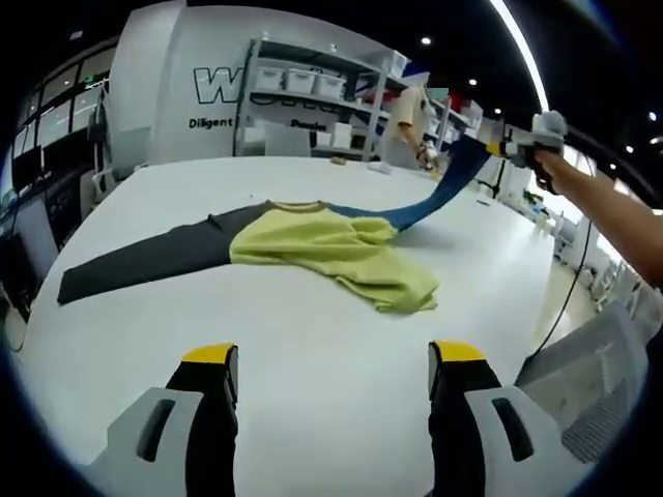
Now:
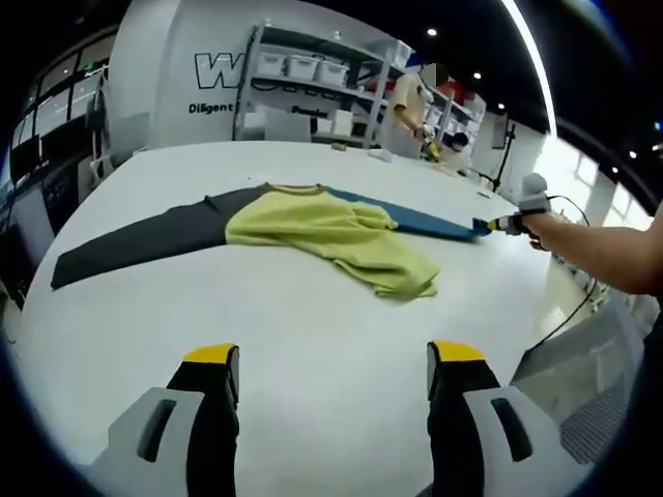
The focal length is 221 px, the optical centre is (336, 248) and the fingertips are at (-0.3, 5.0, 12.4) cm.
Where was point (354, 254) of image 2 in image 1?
[356, 271]
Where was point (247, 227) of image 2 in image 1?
[250, 246]
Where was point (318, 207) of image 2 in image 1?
[319, 225]
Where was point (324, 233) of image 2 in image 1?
[325, 251]
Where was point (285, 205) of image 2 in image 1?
[287, 223]
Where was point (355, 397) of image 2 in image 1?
[357, 405]
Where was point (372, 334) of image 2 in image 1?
[373, 348]
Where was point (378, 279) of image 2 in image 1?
[379, 294]
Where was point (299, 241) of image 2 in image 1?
[302, 260]
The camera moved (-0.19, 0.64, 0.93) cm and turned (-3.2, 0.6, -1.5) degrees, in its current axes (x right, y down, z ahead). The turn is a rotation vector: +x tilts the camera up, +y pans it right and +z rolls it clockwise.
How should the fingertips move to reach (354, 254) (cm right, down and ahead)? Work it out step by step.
Same point in image 1: (356, 271)
Lens distortion: small
Corrected for the turn = (356, 271) rotated by (3.2, -0.6, 1.5) degrees = (353, 259)
Disparity in y = 259 - 254 = 5 px, too small to triangulate
Depth by eye ~ 27.8 cm
Right of the camera = (x - centre x) * depth / focal length = (354 - 336) * 27.8 / 221 = 2.3 cm
Down from the camera = (y - centre y) * depth / focal length = (254 - 248) * 27.8 / 221 = 0.8 cm
Offset = (right, down, depth) - fingertips = (2.3, 0.8, 27.8) - (-0.3, 5.0, 12.4) = (2.6, -4.2, 15.4) cm
Would closing now pinch that exact spot? no
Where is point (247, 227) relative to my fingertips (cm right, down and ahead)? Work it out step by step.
Same point in image 1: (250, 246)
Lens distortion: small
Corrected for the turn = (250, 246) rotated by (3.2, -0.6, 1.5) degrees = (247, 231)
Disparity in y = 231 - 227 = 4 px, too small to triangulate
Depth by eye ~ 27.9 cm
Right of the camera ~ -12.1 cm
Down from the camera ~ -2.8 cm
Offset = (right, down, depth) - fingertips = (-12.1, -2.8, 27.9) - (-0.3, 5.0, 12.4) = (-11.8, -7.8, 15.5) cm
Would closing now pinch that exact spot? no
